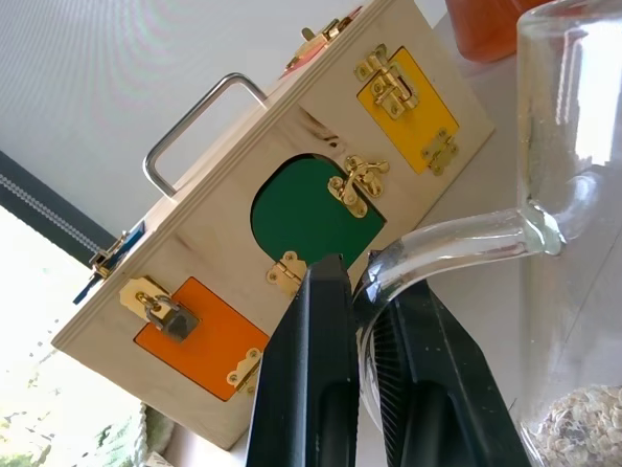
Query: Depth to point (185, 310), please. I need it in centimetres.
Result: It's about 22.8 centimetres away.
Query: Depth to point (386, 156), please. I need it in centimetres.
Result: It's about 27.0 centimetres away.
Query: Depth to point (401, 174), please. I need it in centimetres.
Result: It's about 27.7 centimetres away.
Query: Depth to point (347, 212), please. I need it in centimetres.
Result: It's about 26.5 centimetres away.
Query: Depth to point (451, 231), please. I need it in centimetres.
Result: It's about 7.7 centimetres away.
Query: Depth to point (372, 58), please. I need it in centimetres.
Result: It's about 25.2 centimetres away.
